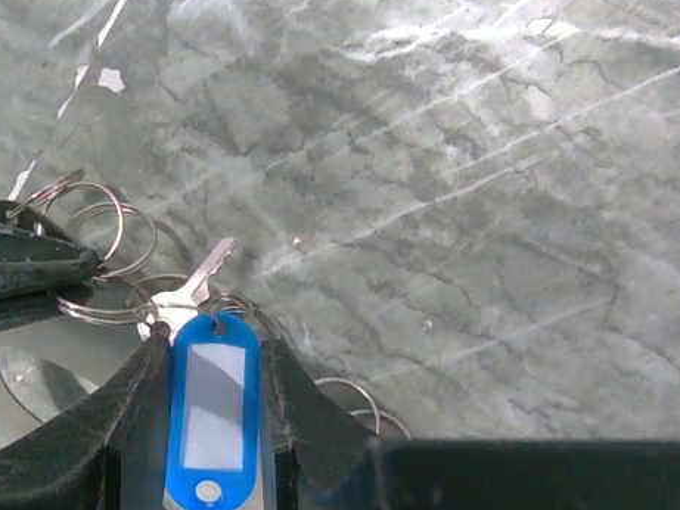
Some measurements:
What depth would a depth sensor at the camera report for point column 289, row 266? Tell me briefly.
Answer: Roughly 160 millimeters.
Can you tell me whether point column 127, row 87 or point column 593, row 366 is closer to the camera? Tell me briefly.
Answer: That would be point column 593, row 366.
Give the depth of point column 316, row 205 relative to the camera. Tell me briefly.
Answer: I'd say 154 millimeters.
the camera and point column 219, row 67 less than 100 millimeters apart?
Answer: no
